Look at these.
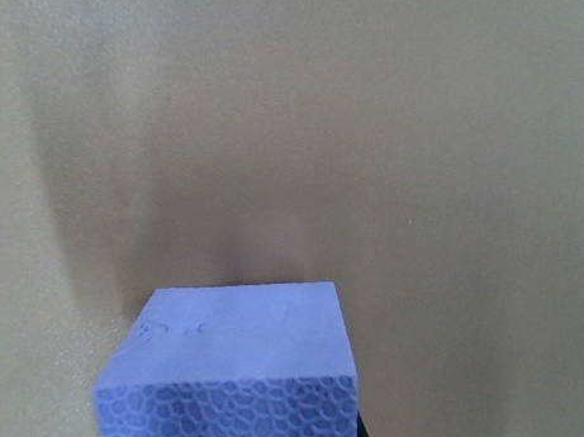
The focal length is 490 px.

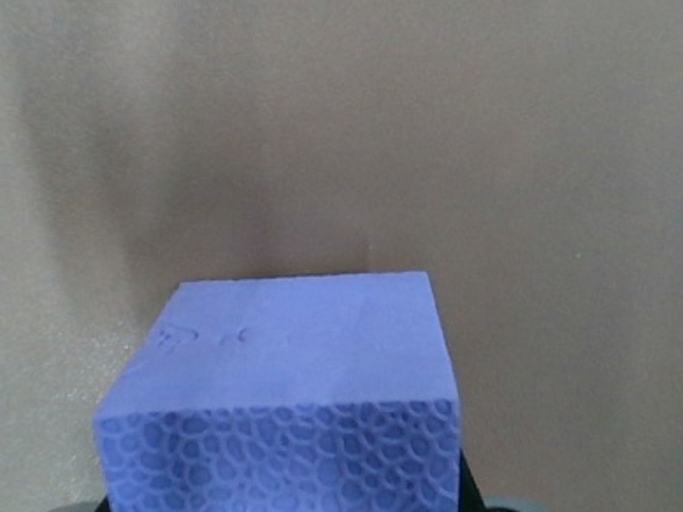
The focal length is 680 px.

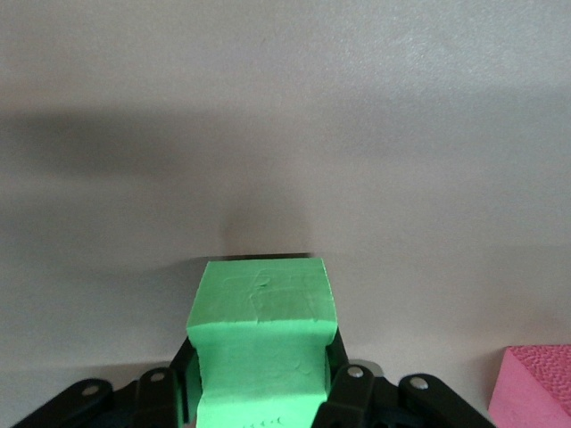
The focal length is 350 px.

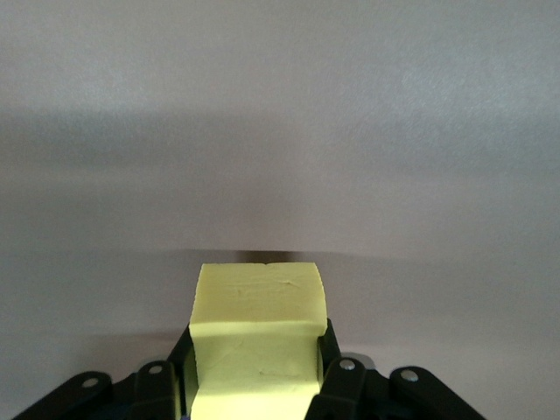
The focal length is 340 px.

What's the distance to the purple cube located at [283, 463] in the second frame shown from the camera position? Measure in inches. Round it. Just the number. 5
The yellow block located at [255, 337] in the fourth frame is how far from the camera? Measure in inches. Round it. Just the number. 5
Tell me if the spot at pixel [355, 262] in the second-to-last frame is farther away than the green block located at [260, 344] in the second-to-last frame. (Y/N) Y.
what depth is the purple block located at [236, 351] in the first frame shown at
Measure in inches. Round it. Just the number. 5
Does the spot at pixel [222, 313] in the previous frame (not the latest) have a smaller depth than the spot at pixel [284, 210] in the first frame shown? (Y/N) Y.
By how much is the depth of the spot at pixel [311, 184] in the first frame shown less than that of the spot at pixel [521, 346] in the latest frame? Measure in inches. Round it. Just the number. 3
